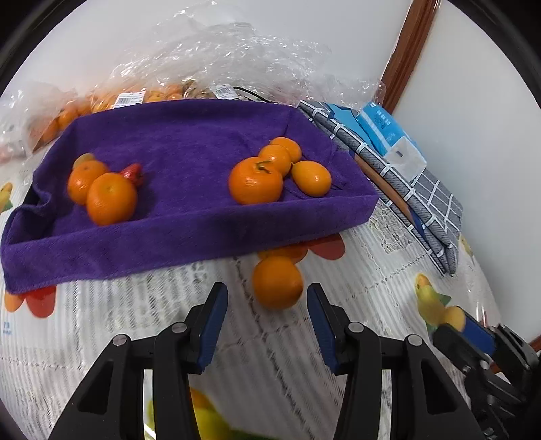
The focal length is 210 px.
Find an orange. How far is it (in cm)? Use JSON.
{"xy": [277, 281], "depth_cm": 11.3}
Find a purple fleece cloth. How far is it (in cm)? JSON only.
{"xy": [186, 144], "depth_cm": 20.3}
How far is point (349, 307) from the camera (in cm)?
14.3
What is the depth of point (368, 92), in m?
0.441
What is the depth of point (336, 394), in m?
0.099
